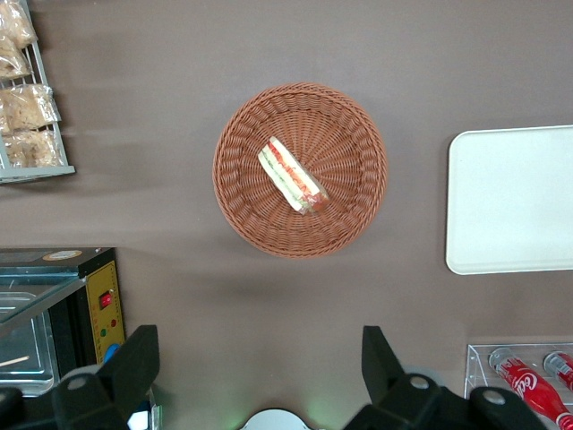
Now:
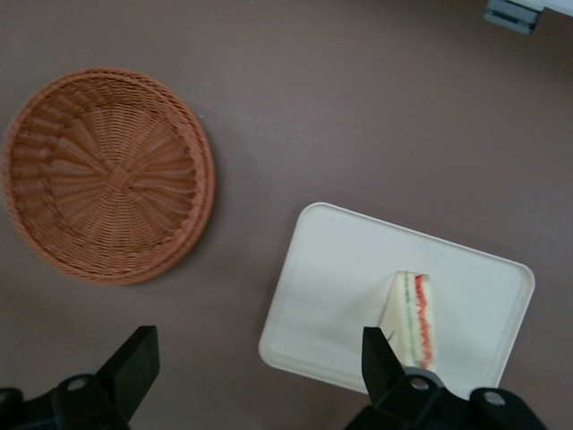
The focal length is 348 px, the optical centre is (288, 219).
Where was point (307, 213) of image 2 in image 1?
[455, 145]
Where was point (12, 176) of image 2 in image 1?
[226, 200]
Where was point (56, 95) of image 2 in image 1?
[237, 125]
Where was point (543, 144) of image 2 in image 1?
out of view
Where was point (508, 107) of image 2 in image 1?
out of view
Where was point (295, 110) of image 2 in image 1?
[418, 63]
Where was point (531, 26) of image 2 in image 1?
out of view
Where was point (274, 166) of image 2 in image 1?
[415, 116]
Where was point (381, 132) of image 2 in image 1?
[498, 52]
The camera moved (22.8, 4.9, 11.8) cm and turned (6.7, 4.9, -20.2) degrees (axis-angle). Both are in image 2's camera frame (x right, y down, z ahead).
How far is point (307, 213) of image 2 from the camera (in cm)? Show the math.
Same point in image 1: (455, 145)
Lens distortion: small
With the camera's turn undone = (455, 145) rotated by (-6.7, -4.9, 20.2) degrees = (427, 242)
Disparity in x = 427 - 307 = 120 px
Pixels from centre = 427 - 288 = 139 px
Depth = (focal length * move right - pixels from centre * move ahead) / disparity = (348 * 22.8 - 139 * 11.8) / 120 = (7934.4 - 1640.2) / 120 = 6294.2 / 120 = 52.5 cm
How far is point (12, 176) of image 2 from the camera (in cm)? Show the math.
Same point in image 1: (226, 200)
Lens distortion: small
With the camera's turn undone = (226, 200) rotated by (-6.7, -4.9, 20.2) degrees = (199, 214)
Disparity in x = 199 - 12 = 187 px
Pixels from centre = 199 - 288 = -89 px
Depth = (focal length * move right - pixels from centre * move ahead) / disparity = (348 * 22.8 - (-89) * 11.8) / 187 = (7934.4 - (-1050.2)) / 187 = 8984.6 / 187 = 48.0 cm
